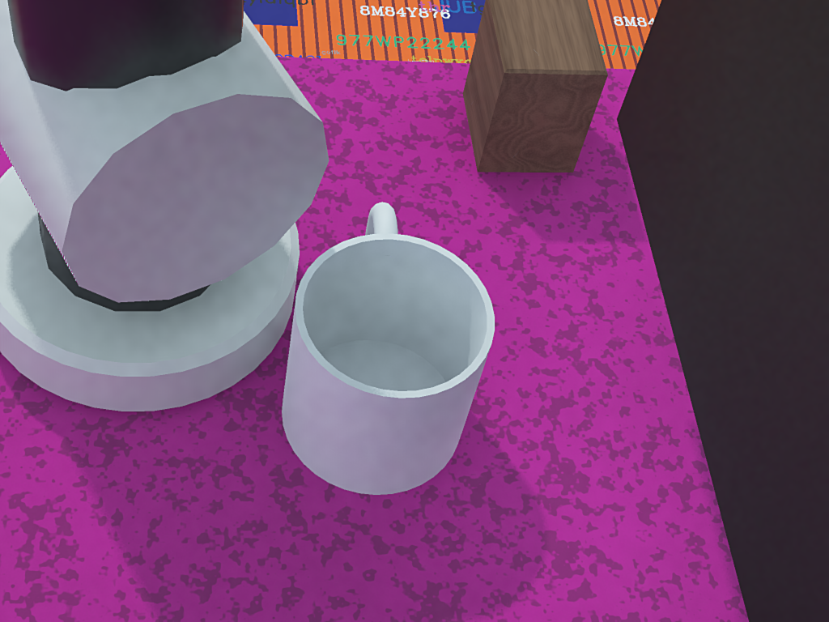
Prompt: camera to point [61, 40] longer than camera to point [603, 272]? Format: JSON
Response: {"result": false}

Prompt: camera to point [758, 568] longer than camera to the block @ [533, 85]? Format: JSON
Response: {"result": false}

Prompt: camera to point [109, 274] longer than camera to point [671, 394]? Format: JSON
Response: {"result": false}

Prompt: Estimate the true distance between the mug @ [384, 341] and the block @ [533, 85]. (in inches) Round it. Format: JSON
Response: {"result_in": 5}

